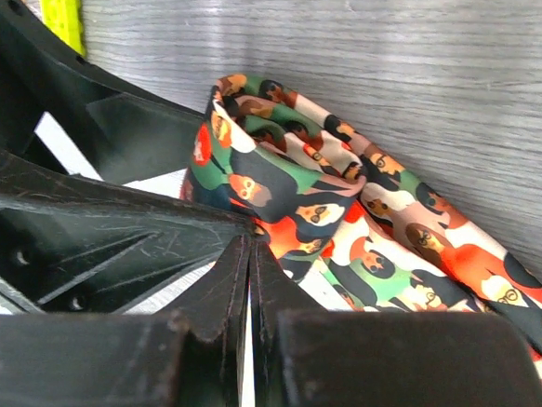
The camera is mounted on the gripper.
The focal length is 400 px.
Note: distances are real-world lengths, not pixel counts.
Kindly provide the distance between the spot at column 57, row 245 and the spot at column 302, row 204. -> Approximately 88 mm.
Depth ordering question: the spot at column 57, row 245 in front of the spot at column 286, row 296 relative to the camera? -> No.
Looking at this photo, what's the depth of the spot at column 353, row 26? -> Approximately 155 mm.
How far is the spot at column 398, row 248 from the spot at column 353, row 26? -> Approximately 87 mm.
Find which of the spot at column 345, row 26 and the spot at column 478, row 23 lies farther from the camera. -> The spot at column 345, row 26.
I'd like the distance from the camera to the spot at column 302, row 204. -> Approximately 144 mm.
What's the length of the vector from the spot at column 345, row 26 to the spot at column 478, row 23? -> Approximately 48 mm.
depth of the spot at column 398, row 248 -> Approximately 154 mm.
